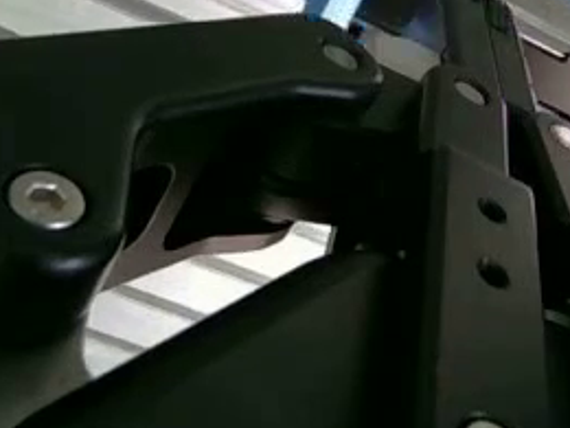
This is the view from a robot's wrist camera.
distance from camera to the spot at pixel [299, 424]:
7.2 centimetres.
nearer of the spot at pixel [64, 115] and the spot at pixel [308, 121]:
The spot at pixel [64, 115].
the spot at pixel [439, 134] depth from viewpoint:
10.4 centimetres.
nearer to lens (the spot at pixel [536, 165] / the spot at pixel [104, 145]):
The spot at pixel [104, 145].
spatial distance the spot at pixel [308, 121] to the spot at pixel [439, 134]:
1.6 centimetres.
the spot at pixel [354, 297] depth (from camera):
8.6 centimetres.
